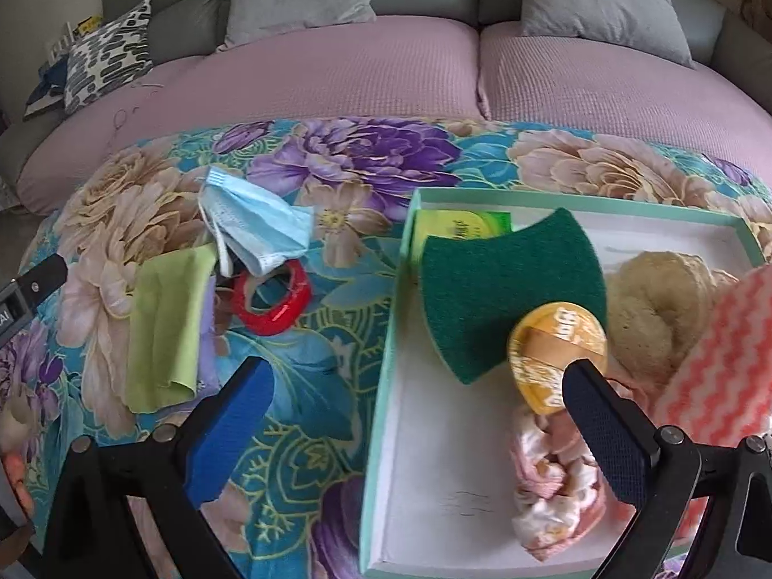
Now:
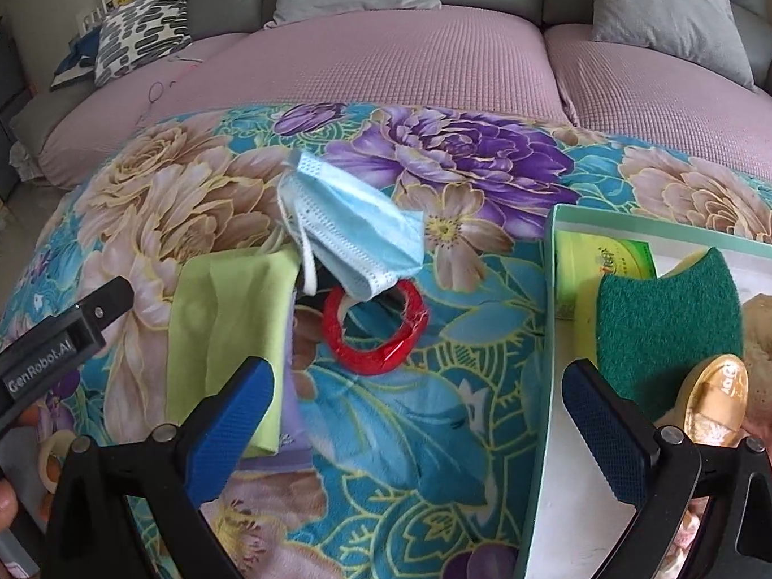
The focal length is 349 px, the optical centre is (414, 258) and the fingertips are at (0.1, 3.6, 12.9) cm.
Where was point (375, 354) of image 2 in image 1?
[267, 318]
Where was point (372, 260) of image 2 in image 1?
[264, 245]
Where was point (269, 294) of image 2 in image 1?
[192, 278]
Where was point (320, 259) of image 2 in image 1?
[232, 249]
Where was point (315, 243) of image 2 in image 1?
[227, 237]
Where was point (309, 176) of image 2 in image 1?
[216, 186]
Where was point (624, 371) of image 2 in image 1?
[450, 321]
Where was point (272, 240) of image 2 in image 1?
[200, 238]
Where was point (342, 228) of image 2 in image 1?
[247, 223]
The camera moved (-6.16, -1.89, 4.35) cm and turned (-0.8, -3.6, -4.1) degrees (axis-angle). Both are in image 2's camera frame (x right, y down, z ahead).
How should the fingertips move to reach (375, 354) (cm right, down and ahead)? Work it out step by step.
Same point in image 1: (267, 318)
Lens distortion: too large to triangulate
Depth ≈ 15.9 cm
Right of the camera = (x - centre x) · depth / focal length = (375 - 414) · 15.9 / 349 = -1.8 cm
Down from the camera = (y - centre y) · depth / focal length = (354 - 258) · 15.9 / 349 = 4.4 cm
Offset = (right, down, depth) - fingertips = (-1.8, 4.4, 15.9) - (0.1, 3.6, 12.9) = (-1.9, 0.8, 3.0) cm
Between the fingers? no
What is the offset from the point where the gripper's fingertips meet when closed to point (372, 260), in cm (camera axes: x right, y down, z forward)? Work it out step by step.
Same point in image 1: (264, 245)
Lens distortion: too large to triangulate
Depth ≈ 17.4 cm
Right of the camera = (x - centre x) · depth / focal length = (372 - 414) · 17.4 / 349 = -2.1 cm
Down from the camera = (y - centre y) · depth / focal length = (260 - 258) · 17.4 / 349 = 0.1 cm
Offset = (right, down, depth) - fingertips = (-2.1, 0.1, 17.4) - (0.1, 3.6, 12.9) = (-2.2, -3.5, 4.5) cm
Between the fingers? no
